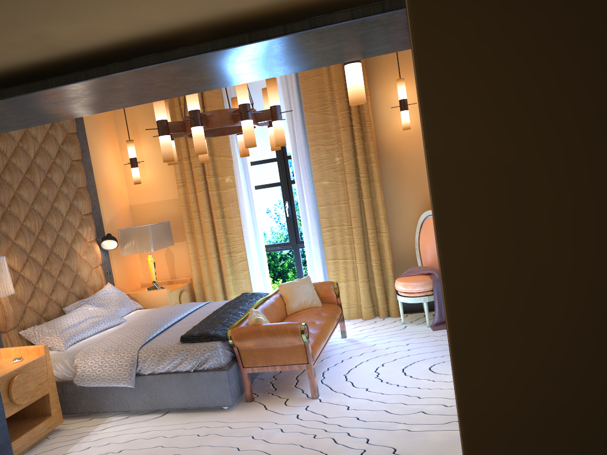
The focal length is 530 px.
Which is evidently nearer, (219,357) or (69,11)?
(69,11)

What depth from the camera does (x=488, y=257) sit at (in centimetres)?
116

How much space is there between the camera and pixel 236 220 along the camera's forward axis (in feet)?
20.4

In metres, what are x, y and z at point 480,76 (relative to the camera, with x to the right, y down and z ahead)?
(0.37, -0.34, 1.11)

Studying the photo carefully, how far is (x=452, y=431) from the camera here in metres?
3.19

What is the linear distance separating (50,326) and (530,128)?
15.2 ft

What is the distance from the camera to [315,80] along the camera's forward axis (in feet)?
19.0

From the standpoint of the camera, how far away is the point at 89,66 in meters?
2.07

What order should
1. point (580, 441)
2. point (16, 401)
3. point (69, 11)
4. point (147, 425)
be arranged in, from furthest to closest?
point (147, 425) → point (16, 401) → point (69, 11) → point (580, 441)

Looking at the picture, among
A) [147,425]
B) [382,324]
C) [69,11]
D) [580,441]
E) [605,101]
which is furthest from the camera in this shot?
[382,324]

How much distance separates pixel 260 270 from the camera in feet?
20.7

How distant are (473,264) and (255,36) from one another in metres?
1.09

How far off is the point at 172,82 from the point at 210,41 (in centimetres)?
41

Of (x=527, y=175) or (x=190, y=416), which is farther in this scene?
(x=190, y=416)

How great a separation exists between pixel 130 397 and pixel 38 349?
79cm

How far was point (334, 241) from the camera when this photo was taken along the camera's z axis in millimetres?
6005

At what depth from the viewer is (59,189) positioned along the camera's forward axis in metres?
5.35

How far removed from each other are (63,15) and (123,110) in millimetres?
5333

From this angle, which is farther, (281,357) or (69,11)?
(281,357)

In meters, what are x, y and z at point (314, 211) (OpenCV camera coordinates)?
(0.13, -0.31, 6.00)

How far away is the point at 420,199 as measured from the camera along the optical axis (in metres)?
5.86

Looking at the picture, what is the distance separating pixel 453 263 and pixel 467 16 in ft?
1.73

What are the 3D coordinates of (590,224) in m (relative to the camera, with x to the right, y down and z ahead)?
(0.60, -0.03, 1.10)
